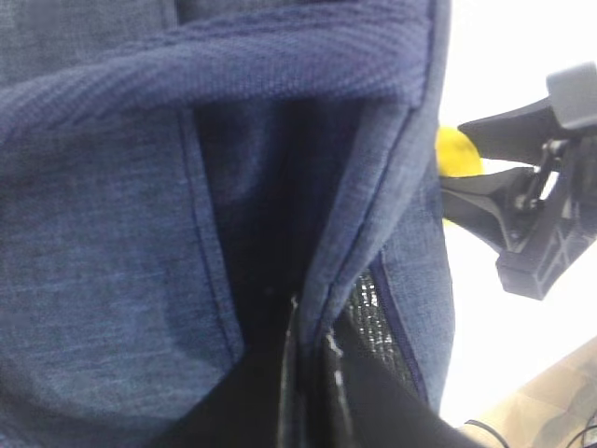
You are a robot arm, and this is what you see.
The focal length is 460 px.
Q: Tell me which of point (542, 27) and point (354, 400) sits nearer to the lens.
A: point (354, 400)
B: point (542, 27)
A: A: point (354, 400)
Q: Give the depth of point (263, 351) relative to the camera.
A: 4 centimeters
B: 3 centimeters
C: 6 centimeters
D: 9 centimeters
A: D: 9 centimeters
Q: Say which is more distant from the camera: point (515, 88) or point (450, 435).
A: point (515, 88)
B: point (450, 435)
A: A: point (515, 88)
Q: Give me the direct distance from point (482, 343) to point (517, 364).
A: 7 centimeters
B: 5 centimeters
A: B: 5 centimeters
Q: Please tell me the depth of point (482, 343) as seen from the camera.
A: 8 centimeters
B: 37 centimeters
C: 17 centimeters
D: 80 centimeters
A: B: 37 centimeters
Q: What depth would a depth sensor at the camera report for point (517, 364)?
A: 39 centimeters
B: 27 centimeters
A: A: 39 centimeters
Q: How far is point (542, 27) away from point (450, 435)?
A: 37 centimeters
B: 56 centimeters
A: A: 37 centimeters
